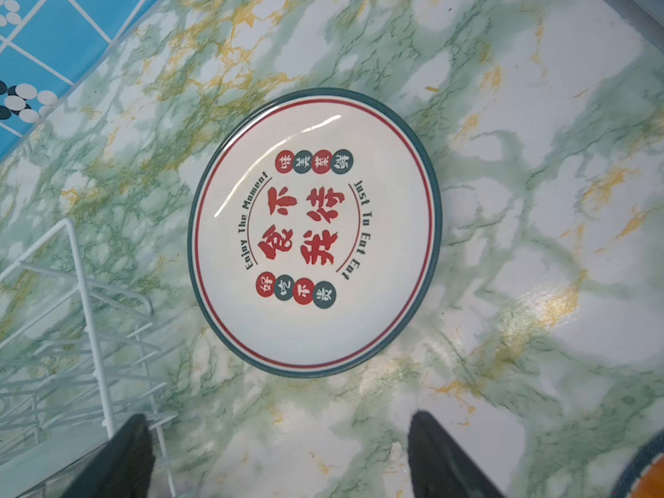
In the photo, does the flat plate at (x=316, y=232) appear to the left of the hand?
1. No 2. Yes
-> 1. No
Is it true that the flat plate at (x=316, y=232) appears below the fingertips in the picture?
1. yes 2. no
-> 2. no
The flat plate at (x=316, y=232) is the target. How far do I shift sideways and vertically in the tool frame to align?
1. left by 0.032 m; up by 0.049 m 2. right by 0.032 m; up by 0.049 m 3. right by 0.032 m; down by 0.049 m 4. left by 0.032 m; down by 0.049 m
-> 3. right by 0.032 m; down by 0.049 m
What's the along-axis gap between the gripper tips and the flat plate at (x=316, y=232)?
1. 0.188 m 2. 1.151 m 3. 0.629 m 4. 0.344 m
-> 1. 0.188 m
